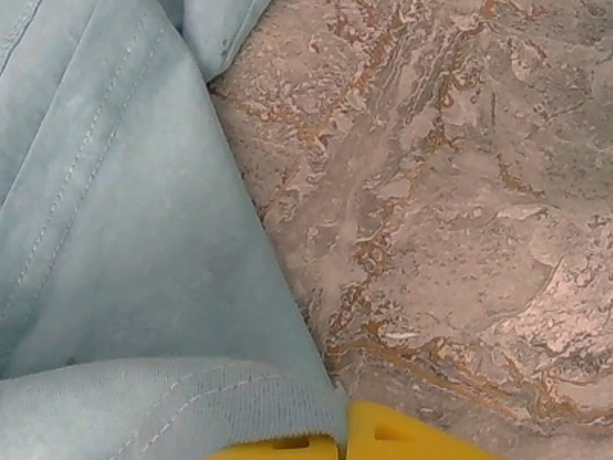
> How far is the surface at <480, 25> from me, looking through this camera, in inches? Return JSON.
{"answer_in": 8.0}
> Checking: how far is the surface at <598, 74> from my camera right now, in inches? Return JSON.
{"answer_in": 7.8}
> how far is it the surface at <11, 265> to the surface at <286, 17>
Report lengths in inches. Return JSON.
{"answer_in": 4.8}
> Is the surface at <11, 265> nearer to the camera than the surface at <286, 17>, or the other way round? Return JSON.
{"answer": "surface at <11, 265>"}
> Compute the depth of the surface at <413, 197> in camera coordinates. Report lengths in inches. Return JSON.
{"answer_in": 8.0}
